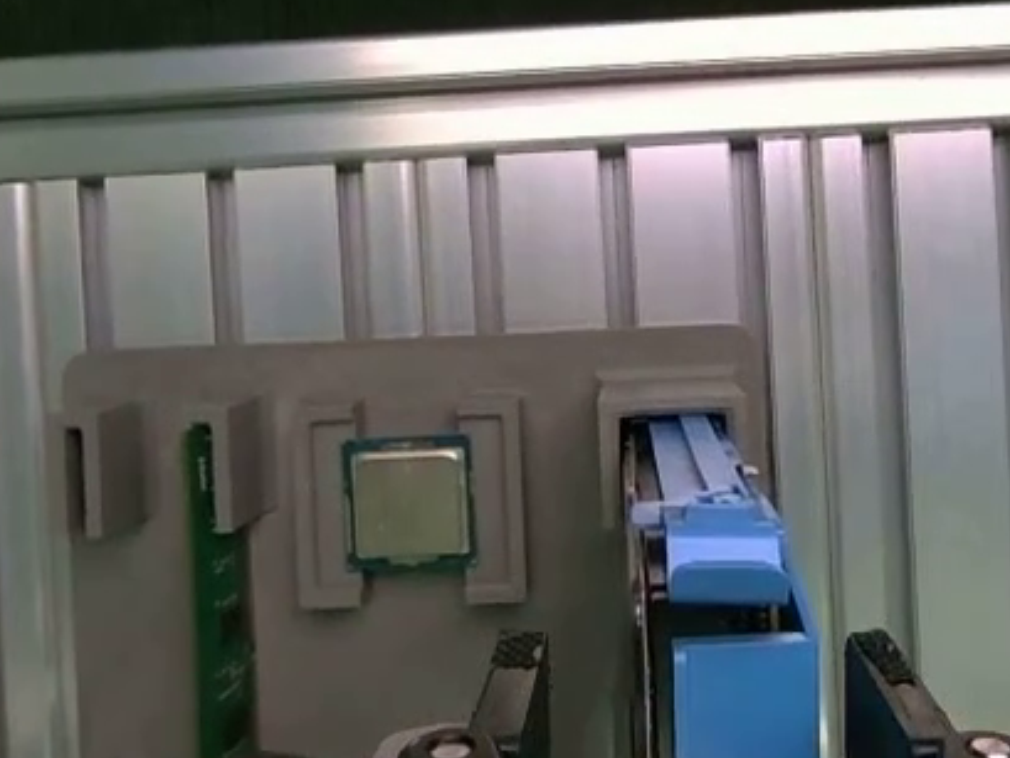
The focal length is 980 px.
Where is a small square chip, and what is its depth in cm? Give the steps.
Pixel: (408, 499)
Endpoints: (405, 437), (412, 568)
Size in the image = sqrt((412 - 405)^2 + (568 - 437)^2) = 131 px
True size ≈ 3.7 cm
Distance = focal length * true size / size in the image = 980 * 3.7 / 131 = 27.7 cm
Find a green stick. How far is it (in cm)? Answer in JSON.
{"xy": [218, 593], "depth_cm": 26.9}
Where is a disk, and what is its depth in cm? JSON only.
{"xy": [722, 561], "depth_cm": 13.5}
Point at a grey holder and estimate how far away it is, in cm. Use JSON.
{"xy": [144, 388], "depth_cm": 28.5}
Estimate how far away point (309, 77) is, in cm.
29.2
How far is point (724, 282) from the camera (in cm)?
29.3
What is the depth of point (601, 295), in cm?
29.3
